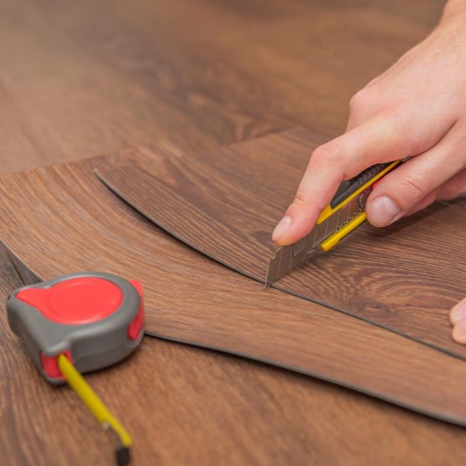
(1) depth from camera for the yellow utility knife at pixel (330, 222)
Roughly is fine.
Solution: 0.48 m.
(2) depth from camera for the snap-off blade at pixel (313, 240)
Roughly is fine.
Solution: 0.48 m.
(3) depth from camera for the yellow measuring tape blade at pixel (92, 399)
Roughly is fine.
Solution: 0.38 m.
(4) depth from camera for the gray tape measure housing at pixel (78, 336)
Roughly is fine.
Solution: 0.40 m.
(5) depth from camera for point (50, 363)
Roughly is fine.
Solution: 0.40 m.
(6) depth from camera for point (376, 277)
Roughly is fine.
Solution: 0.46 m.
